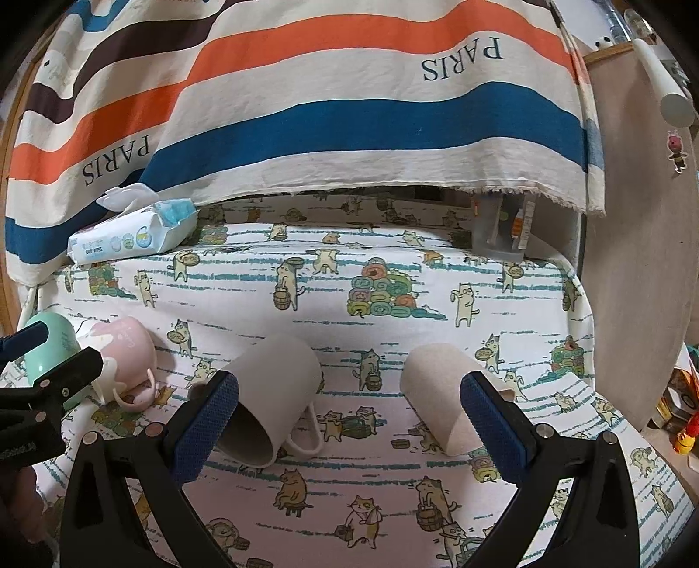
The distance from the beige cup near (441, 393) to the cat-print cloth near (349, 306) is 12.9 cm.
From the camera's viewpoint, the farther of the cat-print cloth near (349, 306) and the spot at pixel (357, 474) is the cat-print cloth near (349, 306).
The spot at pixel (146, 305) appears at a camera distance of 27.9 cm.
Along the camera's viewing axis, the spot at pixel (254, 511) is 13.5 cm out.
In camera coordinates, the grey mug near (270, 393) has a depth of 18.6 cm.
